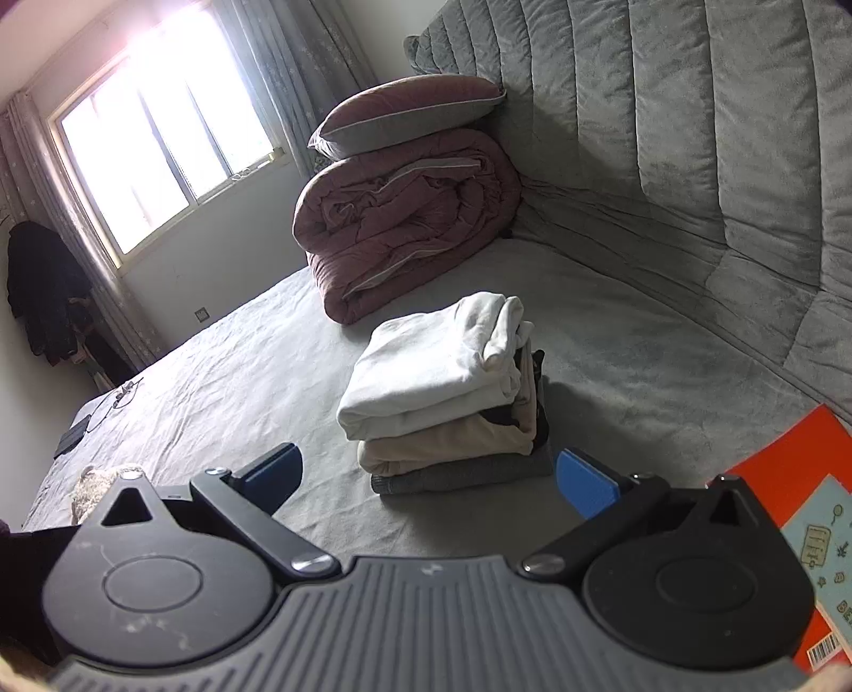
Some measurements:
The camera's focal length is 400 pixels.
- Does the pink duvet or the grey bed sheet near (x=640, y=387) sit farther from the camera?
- Farther: the pink duvet
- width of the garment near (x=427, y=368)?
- roughly 19.0 cm
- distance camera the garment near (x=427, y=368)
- About 35.5 cm.
